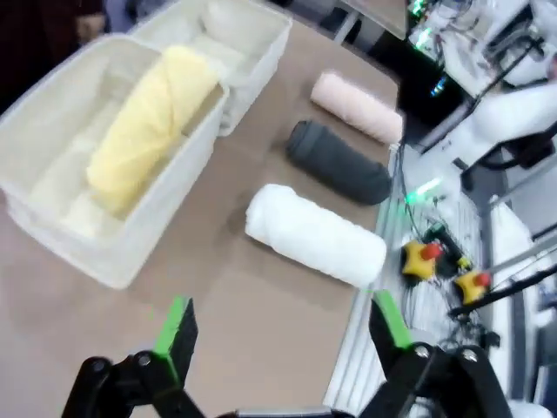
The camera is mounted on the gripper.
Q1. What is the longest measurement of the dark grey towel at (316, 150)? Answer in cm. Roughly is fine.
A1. 20

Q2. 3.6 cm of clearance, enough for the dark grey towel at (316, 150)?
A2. Nope.

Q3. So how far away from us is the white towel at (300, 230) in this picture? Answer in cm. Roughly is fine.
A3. 42

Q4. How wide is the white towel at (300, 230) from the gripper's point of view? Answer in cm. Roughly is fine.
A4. 8

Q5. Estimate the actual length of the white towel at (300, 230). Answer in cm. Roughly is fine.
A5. 21

